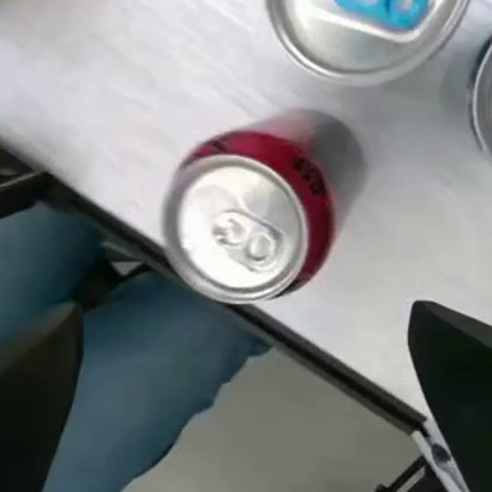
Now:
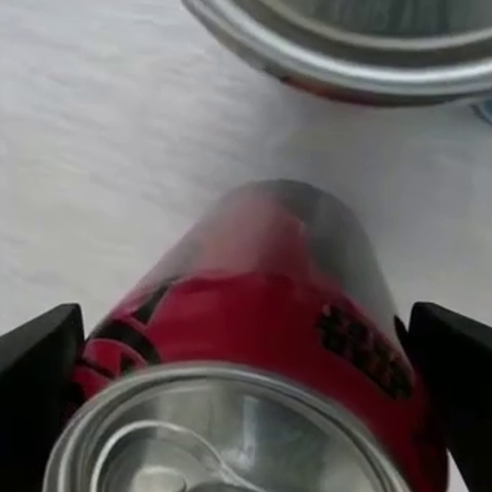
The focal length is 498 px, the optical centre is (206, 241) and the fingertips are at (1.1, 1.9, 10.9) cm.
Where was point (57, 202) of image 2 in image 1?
[177, 87]
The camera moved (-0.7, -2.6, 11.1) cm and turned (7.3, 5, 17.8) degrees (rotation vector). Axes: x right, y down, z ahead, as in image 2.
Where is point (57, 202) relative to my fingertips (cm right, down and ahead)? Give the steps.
Same point in image 1: (177, 87)
Lens distortion: small
Corrected for the turn = (177, 87) rotated by (-7.3, -5, -17.8) degrees = (100, 174)
Disparity in x = 100 - 57 = 43 px
Pixels from centre = 100 - 206 = -106 px
Depth = (focal length * move right - pixels from centre * move ahead) / disparity = (498 * (-0.7) - (-106) * 11.1) / 43 = (-348.6 - (-1176.6)) / 43 = 828 / 43 = 19.3 cm
Right of the camera = (x - centre x) * depth / focal length = (57 - 206) * 19.3 / 498 = -5.8 cm
Down from the camera = (y - centre y) * depth / focal length = (202 - 241) * 19.3 / 498 = -1.5 cm
Offset = (right, down, depth) - fingertips = (-5.8, -1.5, 19.3) - (1.1, 1.9, 10.9) = (-6.9, -3.4, 8.4) cm
Between the fingers? no
